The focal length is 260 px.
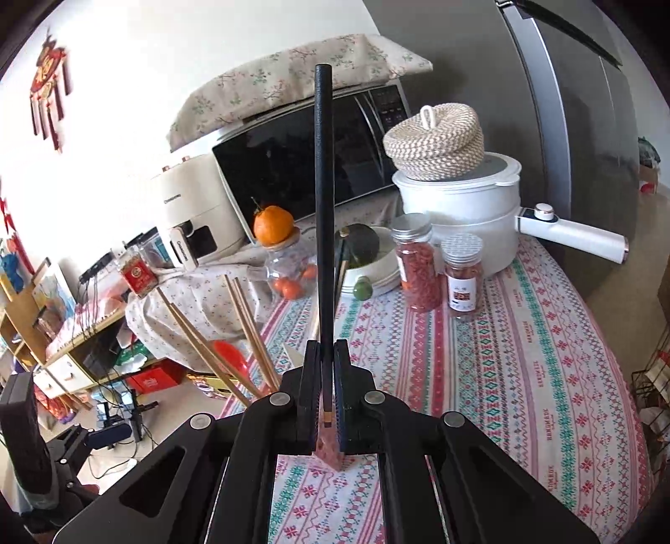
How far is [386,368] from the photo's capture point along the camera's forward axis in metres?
0.330

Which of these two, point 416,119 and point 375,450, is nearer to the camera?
point 375,450

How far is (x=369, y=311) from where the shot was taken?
437mm

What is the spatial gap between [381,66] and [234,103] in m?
0.322

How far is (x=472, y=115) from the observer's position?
0.269 metres

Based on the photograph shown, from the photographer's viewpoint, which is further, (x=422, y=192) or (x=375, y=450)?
(x=422, y=192)

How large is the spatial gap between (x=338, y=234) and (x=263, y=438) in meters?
0.432

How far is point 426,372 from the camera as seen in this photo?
0.303 meters

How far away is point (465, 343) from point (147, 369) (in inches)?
43.33

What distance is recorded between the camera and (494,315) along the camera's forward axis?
324 mm

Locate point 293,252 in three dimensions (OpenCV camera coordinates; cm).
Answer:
(-6.8, -6.1, 50.9)

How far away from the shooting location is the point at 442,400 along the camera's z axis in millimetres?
261

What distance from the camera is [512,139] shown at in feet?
1.272

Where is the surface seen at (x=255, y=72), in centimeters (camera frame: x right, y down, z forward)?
(-14.8, -43.0, 37.9)

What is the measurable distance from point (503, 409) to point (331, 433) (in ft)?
0.639

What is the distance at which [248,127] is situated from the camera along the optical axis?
45.0 centimetres

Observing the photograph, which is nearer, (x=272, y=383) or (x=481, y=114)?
(x=272, y=383)

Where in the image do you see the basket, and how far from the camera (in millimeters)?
(434, 145), 281 millimeters
